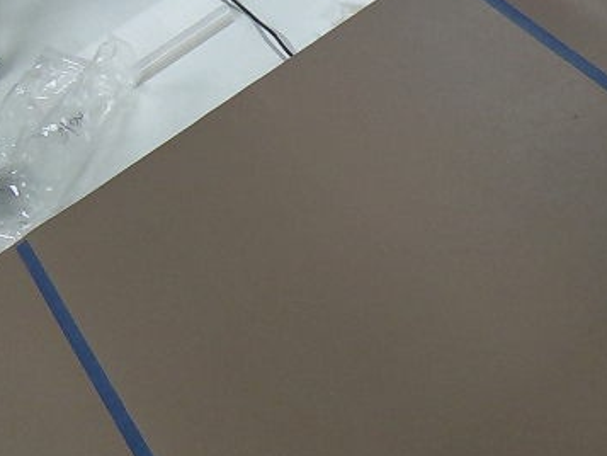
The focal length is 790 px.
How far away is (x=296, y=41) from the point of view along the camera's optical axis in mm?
794

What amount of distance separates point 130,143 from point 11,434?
1.069 ft

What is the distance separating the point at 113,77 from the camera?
80.9 centimetres

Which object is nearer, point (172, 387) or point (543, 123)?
point (172, 387)

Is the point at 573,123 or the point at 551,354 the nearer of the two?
the point at 551,354

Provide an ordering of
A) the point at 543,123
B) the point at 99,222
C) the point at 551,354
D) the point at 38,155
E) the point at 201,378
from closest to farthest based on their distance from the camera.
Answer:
the point at 551,354 → the point at 201,378 → the point at 543,123 → the point at 99,222 → the point at 38,155

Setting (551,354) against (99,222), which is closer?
(551,354)

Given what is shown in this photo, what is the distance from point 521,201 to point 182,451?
0.271 meters

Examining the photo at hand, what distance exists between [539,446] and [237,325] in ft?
0.677

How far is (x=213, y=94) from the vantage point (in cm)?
78.4

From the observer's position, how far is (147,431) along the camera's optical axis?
0.502 m

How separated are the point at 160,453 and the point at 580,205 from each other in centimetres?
31.1

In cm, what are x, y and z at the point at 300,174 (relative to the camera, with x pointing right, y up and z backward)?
(-0.2, 3.9, -57.6)

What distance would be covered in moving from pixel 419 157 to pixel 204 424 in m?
0.233

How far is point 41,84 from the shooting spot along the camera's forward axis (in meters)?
0.811

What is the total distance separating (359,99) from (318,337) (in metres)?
0.194

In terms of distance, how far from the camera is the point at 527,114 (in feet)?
1.825

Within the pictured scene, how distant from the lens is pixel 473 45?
1.969ft

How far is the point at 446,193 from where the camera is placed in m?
0.539

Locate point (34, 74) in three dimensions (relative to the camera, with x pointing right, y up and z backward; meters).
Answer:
(-0.267, 0.153, -0.821)

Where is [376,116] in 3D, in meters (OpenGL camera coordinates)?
(0.054, 0.083, -0.587)

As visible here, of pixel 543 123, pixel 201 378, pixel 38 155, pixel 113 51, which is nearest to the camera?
pixel 201 378

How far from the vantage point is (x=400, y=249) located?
52.5cm
